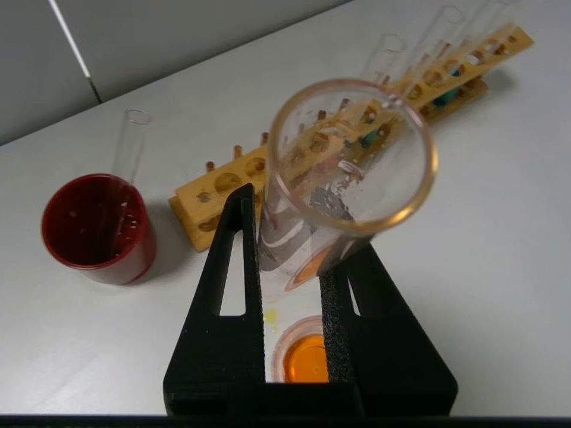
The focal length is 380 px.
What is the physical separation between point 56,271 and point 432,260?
1.250 feet

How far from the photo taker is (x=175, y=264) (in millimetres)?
375

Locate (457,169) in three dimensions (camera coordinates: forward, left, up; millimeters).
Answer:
(463, -198, 52)

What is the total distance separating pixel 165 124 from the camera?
16.96 inches

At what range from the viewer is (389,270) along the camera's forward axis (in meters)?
0.407

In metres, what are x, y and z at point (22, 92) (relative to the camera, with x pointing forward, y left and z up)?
(0.365, 0.269, 0.124)

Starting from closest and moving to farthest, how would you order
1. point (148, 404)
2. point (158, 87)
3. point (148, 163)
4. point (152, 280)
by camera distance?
1. point (148, 404)
2. point (152, 280)
3. point (148, 163)
4. point (158, 87)

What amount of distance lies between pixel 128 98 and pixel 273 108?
17.2cm

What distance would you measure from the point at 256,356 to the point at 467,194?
437mm

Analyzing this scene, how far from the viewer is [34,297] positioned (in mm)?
344

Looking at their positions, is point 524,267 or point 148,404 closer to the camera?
point 148,404

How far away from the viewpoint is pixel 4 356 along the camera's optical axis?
32.3 centimetres

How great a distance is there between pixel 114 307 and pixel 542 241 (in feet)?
1.491

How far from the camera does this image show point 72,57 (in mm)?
369

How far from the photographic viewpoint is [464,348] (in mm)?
387

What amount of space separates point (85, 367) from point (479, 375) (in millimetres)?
365

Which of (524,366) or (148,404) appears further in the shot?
(524,366)

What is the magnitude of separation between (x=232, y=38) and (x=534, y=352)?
1.573ft

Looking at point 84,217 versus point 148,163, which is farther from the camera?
point 148,163

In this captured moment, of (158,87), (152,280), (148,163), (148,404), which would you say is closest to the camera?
(148,404)

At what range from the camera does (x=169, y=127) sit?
0.430 meters

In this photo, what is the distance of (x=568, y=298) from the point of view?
1.382 ft

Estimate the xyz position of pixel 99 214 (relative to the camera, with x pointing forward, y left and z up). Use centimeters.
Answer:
(34.7, 17.6, -0.1)
